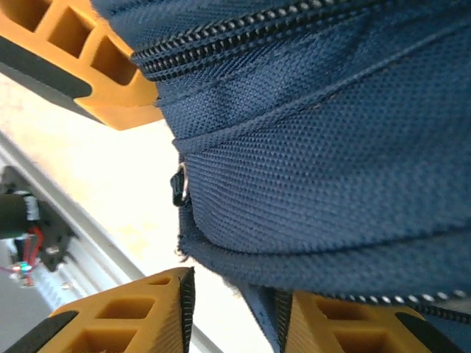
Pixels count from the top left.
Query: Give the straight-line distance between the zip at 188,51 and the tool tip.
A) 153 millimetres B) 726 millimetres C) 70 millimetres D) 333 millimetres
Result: C
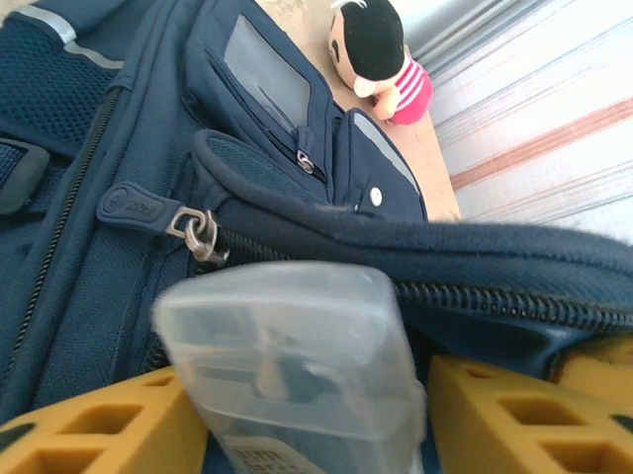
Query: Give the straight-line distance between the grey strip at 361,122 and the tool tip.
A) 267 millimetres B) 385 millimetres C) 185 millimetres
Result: A
